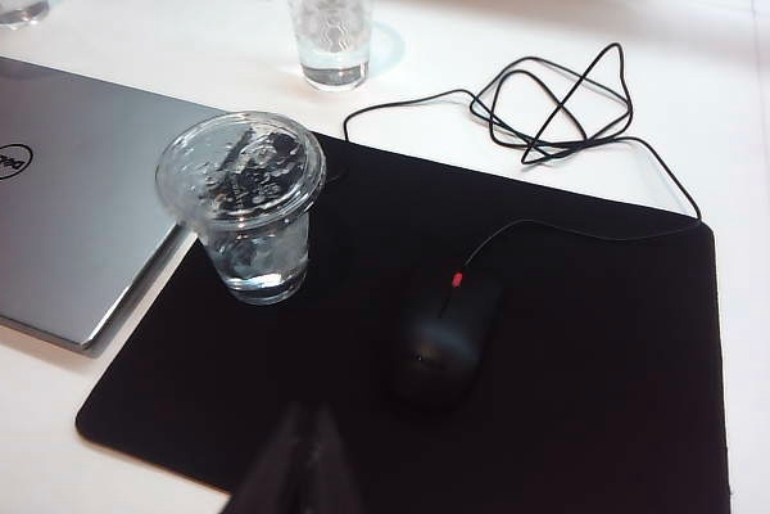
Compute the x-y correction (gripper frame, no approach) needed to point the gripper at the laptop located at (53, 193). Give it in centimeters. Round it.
24 centimeters left, 15 centimeters down.
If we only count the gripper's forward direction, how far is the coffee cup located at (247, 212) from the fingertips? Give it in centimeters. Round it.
20 centimeters.
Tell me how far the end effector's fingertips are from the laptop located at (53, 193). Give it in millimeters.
425 millimeters.
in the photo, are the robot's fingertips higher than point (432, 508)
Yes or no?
Yes.
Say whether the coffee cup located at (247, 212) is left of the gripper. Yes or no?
Yes.
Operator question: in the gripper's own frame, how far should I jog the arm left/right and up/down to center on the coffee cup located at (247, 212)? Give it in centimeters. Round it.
6 centimeters left, 9 centimeters down.
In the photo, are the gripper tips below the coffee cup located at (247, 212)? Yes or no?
Yes.
